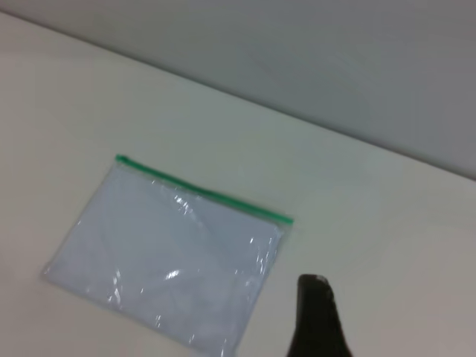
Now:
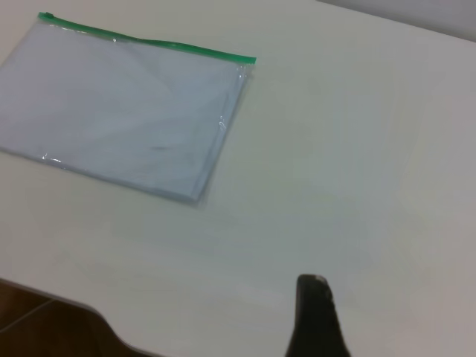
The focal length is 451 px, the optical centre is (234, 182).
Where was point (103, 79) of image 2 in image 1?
[163, 231]
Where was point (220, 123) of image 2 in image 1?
[254, 284]
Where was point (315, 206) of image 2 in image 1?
out of view
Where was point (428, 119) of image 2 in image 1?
[444, 297]
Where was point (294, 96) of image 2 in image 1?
[322, 260]
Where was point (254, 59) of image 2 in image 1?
[293, 220]
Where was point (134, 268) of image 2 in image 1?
out of view
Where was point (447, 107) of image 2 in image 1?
[465, 285]
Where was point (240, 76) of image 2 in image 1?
[278, 235]
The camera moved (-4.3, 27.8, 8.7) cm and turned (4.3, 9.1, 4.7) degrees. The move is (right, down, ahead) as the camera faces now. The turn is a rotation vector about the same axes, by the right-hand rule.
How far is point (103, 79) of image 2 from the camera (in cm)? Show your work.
Same point in image 1: (163, 231)
Lens distortion: small
With the camera's turn undone = (163, 231) rotated by (-4.3, -9.1, -4.7) degrees = (92, 277)
Parallax in y = 277 − 79 = 198 px
Pixels from centre = 277 − 182 = 95 px
Depth = (focal length × move down − pixels from centre × move ahead) ÷ parallax = (451 × 27.8 − 95 × 8.7) ÷ 198 = (12537.8 − 826.5) ÷ 198 = 11711.3 ÷ 198 = 59.1 cm
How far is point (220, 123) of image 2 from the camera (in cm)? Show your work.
Same point in image 1: (254, 284)
Lens distortion: small
With the camera's turn undone = (254, 284) rotated by (-4.3, -9.1, -4.7) degrees = (192, 322)
Parallax in y = 322 − 123 = 199 px
Pixels from centre = 322 − 182 = 140 px
Depth = (focal length × move down − pixels from centre × move ahead) ÷ parallax = (451 × 27.8 − 140 × 8.7) ÷ 199 = (12537.8 − 1218) ÷ 199 = 11319.8 ÷ 199 = 56.9 cm
